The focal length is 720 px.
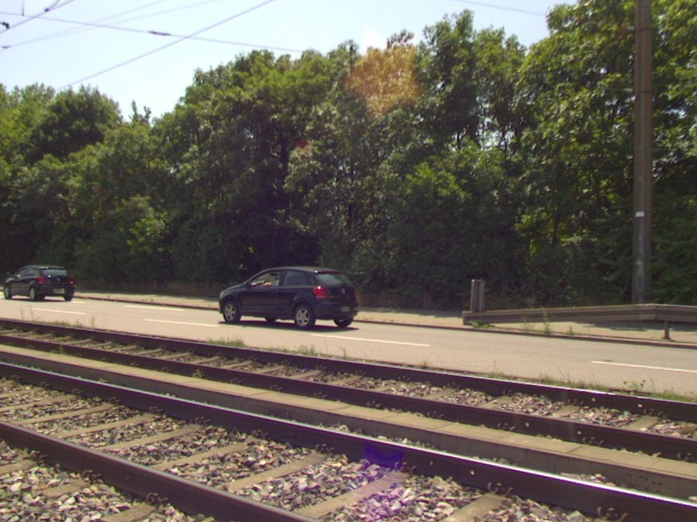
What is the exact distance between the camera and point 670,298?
18652 mm

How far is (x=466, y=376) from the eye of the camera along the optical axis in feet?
33.8

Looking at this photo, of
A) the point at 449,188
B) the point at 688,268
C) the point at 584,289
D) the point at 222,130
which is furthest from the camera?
the point at 222,130

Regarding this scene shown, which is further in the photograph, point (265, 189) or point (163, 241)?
point (163, 241)

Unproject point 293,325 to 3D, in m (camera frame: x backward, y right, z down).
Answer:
(-17.02, -1.34, 1.51)

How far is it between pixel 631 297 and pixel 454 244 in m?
5.17

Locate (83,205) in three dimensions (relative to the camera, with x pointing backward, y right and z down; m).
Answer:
(-40.87, -15.52, -3.15)

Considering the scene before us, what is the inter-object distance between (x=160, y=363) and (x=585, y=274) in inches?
547

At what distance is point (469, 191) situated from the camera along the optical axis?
2252cm

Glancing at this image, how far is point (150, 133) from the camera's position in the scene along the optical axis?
4097cm

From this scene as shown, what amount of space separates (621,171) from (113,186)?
26.1 metres

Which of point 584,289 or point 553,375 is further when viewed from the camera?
point 584,289

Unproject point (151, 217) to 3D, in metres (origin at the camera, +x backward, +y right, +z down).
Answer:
(-35.13, -9.88, -2.12)

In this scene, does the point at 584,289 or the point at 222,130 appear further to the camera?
the point at 222,130

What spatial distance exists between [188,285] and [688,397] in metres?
27.2

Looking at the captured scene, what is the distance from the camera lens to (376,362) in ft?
38.6

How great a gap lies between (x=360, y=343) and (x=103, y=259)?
25313 millimetres

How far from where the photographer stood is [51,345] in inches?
513

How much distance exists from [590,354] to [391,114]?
1926cm

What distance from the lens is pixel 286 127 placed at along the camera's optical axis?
99.9ft

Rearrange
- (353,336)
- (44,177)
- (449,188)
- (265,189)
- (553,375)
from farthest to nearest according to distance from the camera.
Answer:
(44,177)
(265,189)
(449,188)
(353,336)
(553,375)

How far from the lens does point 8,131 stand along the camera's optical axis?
54537mm

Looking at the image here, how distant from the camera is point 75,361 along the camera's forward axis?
33.3 ft
